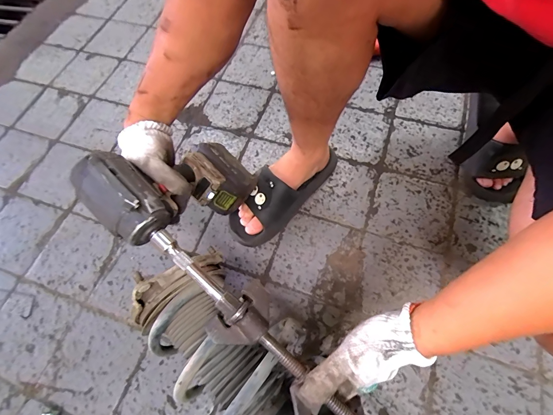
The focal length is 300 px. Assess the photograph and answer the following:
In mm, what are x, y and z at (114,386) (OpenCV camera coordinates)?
(-277, 306, 513)

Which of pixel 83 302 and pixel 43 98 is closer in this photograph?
pixel 83 302

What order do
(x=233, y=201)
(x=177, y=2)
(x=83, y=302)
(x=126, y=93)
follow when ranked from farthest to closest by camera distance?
1. (x=126, y=93)
2. (x=83, y=302)
3. (x=233, y=201)
4. (x=177, y=2)

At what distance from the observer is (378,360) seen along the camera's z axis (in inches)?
12.26

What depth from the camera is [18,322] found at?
583 millimetres

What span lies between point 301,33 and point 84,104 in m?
0.755

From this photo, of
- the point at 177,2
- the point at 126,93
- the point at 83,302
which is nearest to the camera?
the point at 177,2

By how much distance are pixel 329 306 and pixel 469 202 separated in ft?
1.156

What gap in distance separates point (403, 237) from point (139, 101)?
50.4 cm

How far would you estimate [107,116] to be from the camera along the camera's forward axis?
77.2 cm

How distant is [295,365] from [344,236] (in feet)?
1.001

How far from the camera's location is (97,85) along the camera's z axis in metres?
0.828

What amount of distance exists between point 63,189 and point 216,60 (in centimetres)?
53.7

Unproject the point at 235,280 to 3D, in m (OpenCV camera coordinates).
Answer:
(-0.076, 0.138, 0.564)

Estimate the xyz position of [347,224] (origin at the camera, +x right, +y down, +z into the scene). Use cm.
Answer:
(14.2, 3.3, 59.6)

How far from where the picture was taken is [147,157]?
0.387 metres

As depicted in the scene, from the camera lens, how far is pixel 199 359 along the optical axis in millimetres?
339

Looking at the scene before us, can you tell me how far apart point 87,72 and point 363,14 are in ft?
2.888

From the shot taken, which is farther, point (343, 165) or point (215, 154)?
point (343, 165)

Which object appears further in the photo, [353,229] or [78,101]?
[78,101]

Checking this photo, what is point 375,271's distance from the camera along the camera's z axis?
552 mm

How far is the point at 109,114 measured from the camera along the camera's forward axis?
0.773 m

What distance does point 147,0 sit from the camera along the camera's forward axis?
0.961 meters
